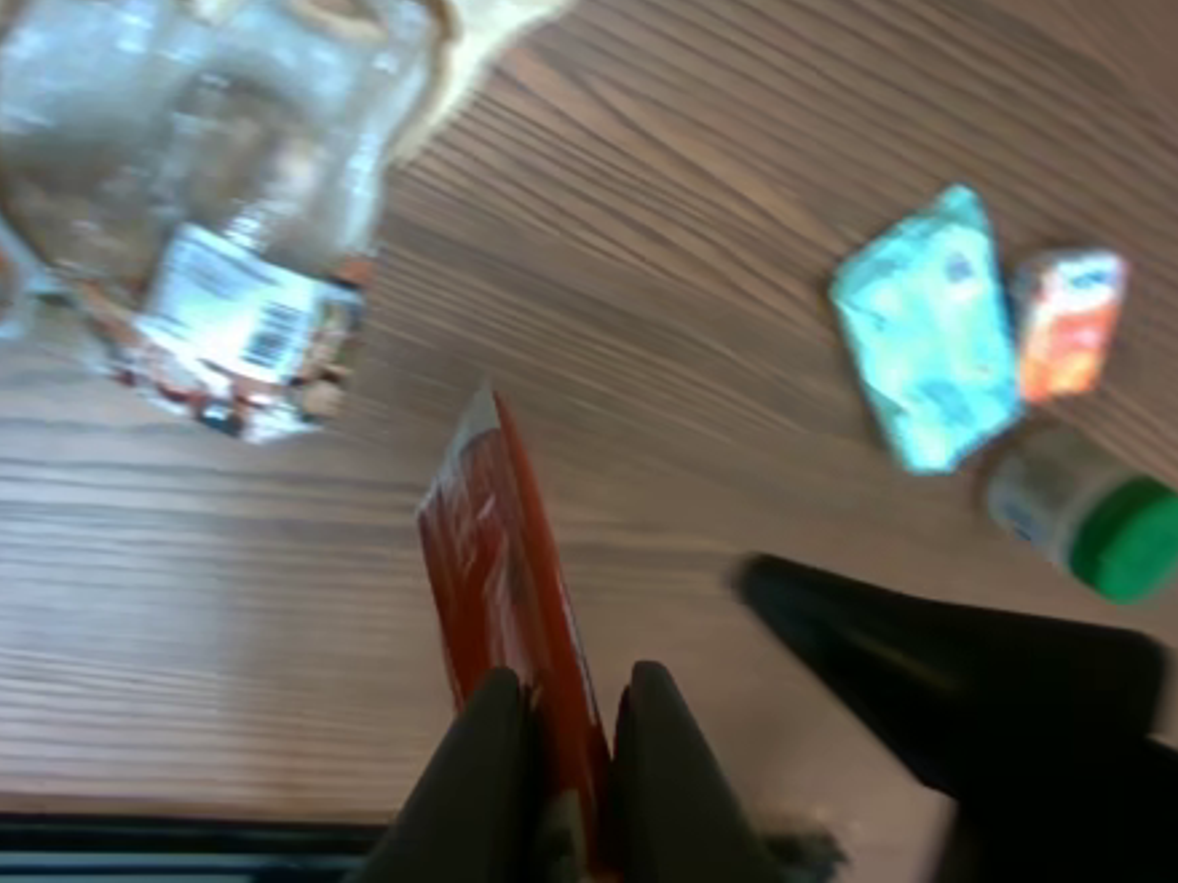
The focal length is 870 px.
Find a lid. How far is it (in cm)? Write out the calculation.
Location: (1139, 531)
Opposite edges: (1099, 592), (1169, 488)
Apparent size = sqrt((1169 - 1099)^2 + (592 - 488)^2) = 125 px
Real size: about 6.3 cm
Distance from the camera = focal length * real size / apparent size = 870 * 6.3 / 125 = 43.8 cm
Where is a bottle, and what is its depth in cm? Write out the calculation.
Location: (1090, 509)
Opposite edges: (1058, 564), (1120, 464)
Apparent size = sqrt((1120 - 1058)^2 + (564 - 464)^2) = 118 px
Real size: about 6.1 cm
Distance from the camera = focal length * real size / apparent size = 870 * 6.1 / 118 = 45.0 cm
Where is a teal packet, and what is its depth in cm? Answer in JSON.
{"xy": [919, 298], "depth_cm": 39.3}
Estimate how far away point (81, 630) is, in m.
0.336
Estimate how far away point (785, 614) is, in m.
0.181
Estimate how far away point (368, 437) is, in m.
0.342
